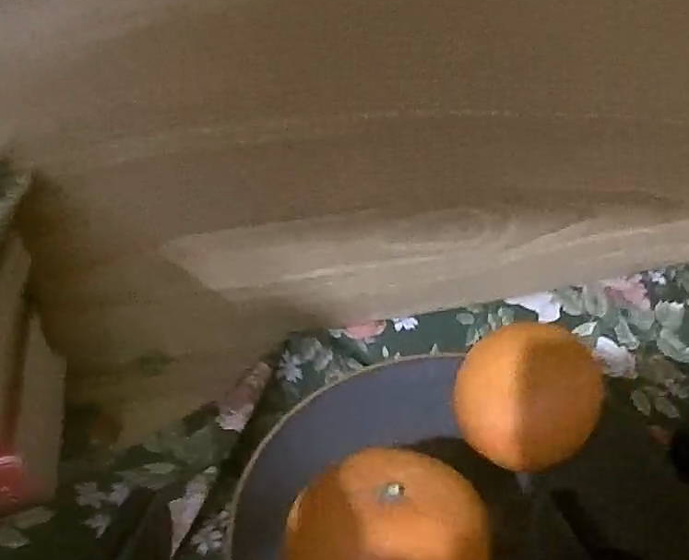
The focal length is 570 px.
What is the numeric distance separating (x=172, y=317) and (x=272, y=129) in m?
0.11

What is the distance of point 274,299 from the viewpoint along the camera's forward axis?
30.5 centimetres

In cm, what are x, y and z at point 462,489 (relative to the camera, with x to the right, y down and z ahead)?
(3.7, 6.5, 16.6)

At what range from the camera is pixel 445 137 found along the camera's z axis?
278 millimetres

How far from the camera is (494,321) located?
0.31 metres

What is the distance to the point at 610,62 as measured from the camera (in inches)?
10.74

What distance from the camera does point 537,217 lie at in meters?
0.32

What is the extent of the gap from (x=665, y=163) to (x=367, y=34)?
0.22m

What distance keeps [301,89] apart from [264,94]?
0.055 feet

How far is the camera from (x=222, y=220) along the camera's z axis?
0.27m

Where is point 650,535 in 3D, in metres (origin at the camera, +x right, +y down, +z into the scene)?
(0.128, 0.103, 0.194)

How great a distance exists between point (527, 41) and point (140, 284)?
0.755 ft

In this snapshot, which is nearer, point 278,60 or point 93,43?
point 93,43

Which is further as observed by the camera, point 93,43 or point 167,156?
point 167,156

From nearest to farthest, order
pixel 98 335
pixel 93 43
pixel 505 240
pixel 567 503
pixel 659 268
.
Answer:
pixel 567 503 < pixel 93 43 < pixel 98 335 < pixel 505 240 < pixel 659 268

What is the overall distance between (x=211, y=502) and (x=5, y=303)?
0.12 meters

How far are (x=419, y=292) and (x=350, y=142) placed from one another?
0.10 m

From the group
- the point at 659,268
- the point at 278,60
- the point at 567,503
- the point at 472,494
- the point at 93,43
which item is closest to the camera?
the point at 567,503

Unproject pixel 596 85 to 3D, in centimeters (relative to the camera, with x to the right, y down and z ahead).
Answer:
(13.7, -11.1, 28.0)

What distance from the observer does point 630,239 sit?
1.160ft

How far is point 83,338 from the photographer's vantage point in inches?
11.17

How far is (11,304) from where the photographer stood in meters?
0.21

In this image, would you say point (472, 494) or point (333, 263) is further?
point (333, 263)
